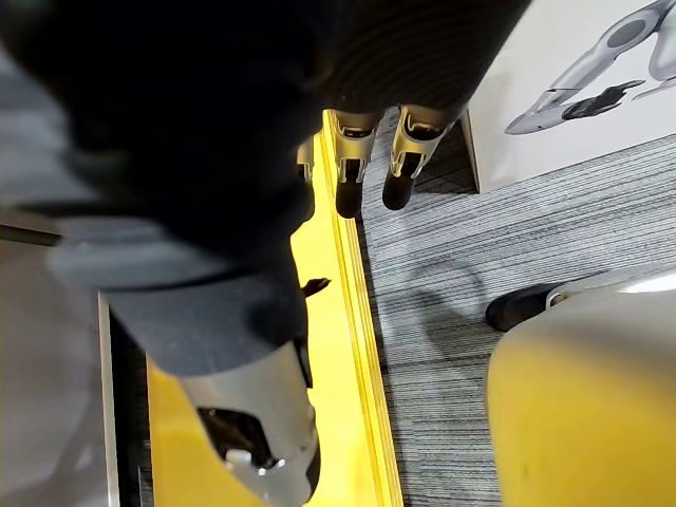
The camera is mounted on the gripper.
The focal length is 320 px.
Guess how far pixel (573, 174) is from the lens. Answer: 48.6 centimeters
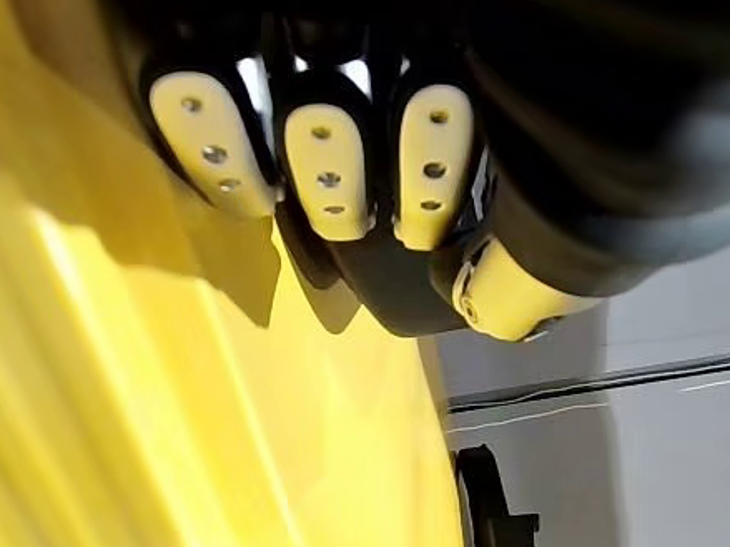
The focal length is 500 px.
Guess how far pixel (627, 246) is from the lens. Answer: 6.4 centimeters
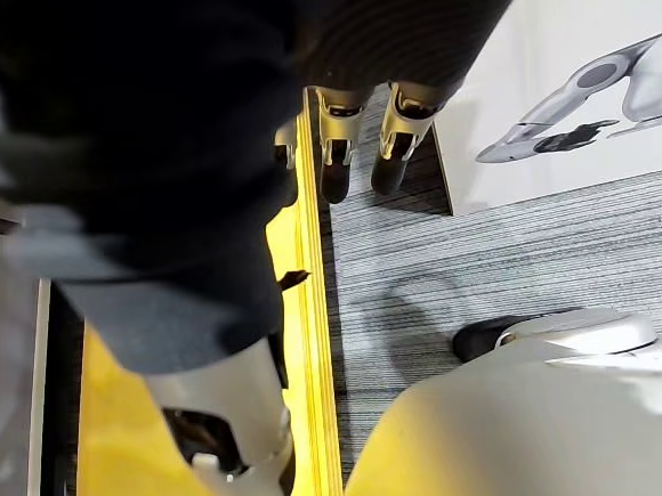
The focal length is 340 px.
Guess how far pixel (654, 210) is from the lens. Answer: 47.6 centimeters
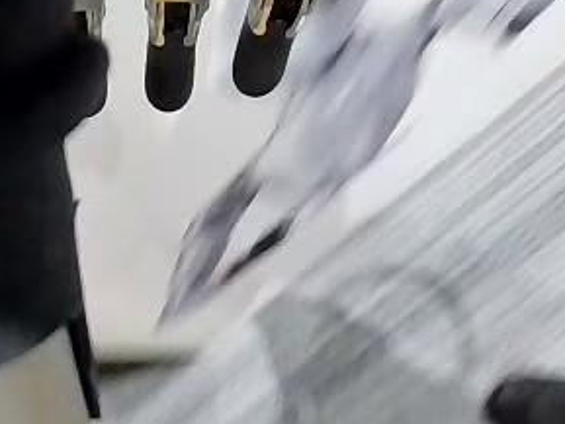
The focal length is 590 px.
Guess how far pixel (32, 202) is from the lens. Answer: 5.6 centimeters
